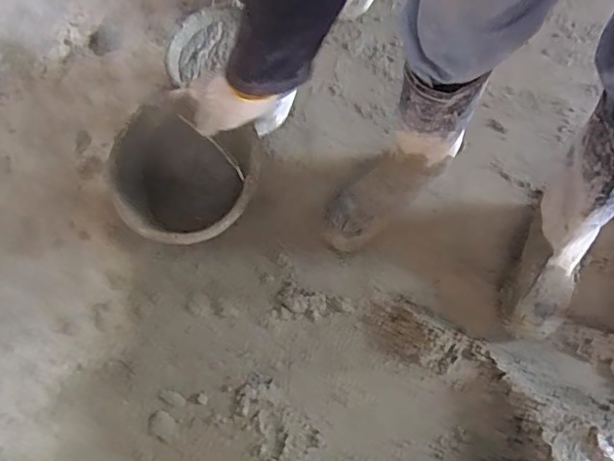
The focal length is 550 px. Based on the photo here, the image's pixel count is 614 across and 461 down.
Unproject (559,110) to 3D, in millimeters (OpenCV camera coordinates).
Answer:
(513, -243, 1112)

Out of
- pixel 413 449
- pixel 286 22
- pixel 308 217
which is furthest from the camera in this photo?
pixel 308 217

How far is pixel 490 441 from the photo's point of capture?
2.793ft

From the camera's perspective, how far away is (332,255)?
994 millimetres

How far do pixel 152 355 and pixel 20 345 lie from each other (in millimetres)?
225

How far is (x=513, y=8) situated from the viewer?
604 mm

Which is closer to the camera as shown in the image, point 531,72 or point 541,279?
point 541,279

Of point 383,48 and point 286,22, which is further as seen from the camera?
point 383,48

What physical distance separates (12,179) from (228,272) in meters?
0.481

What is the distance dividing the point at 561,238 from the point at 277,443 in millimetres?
548

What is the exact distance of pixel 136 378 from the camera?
0.910 m

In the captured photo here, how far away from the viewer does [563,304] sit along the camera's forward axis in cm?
90.6

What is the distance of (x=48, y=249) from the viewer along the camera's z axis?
1.004 metres

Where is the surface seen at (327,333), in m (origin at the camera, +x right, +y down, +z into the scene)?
(0.035, 0.176, 0.935)

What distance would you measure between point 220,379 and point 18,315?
37.1cm

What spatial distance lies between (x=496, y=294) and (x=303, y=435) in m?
0.404

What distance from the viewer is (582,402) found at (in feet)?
2.858

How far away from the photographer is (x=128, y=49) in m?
1.176

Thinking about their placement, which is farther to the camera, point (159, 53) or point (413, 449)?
point (159, 53)

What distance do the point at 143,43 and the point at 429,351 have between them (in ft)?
2.849

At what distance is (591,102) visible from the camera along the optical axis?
1.096 metres

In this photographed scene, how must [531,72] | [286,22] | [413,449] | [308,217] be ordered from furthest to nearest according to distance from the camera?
[531,72] > [308,217] > [413,449] > [286,22]

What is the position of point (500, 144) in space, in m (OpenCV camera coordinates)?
(0.379, -0.169, 1.074)
